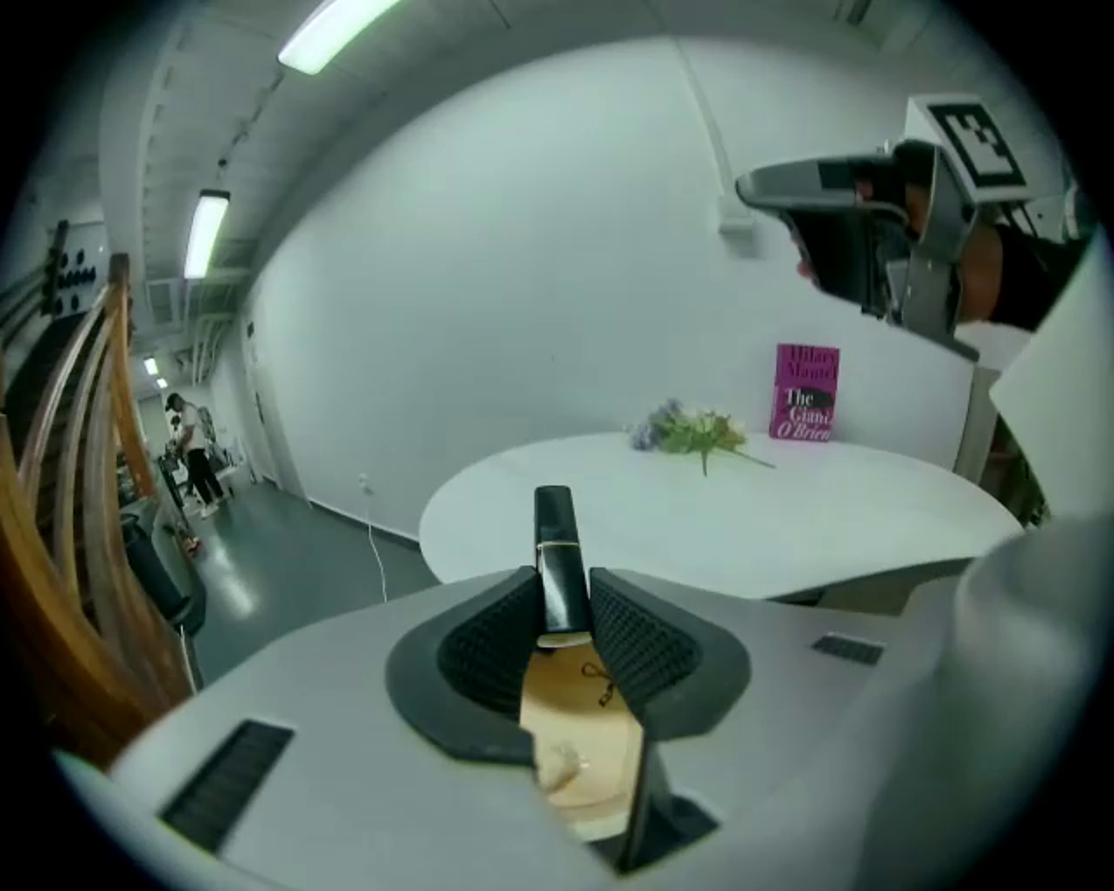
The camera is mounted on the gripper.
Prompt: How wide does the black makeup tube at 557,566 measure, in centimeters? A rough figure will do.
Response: It measures about 2 centimeters.

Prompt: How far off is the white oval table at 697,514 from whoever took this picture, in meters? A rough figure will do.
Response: About 0.32 meters.

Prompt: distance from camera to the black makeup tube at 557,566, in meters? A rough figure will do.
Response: Roughly 0.11 meters.

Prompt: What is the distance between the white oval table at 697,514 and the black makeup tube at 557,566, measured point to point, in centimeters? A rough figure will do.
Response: Close to 29 centimeters.

